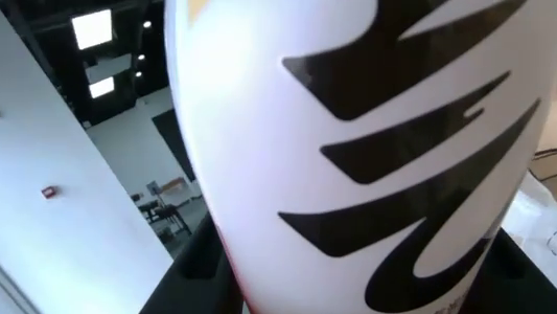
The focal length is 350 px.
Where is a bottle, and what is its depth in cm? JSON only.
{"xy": [363, 105], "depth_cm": 4.6}
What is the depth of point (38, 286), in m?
2.666
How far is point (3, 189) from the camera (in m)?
2.493
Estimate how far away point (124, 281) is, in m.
2.973
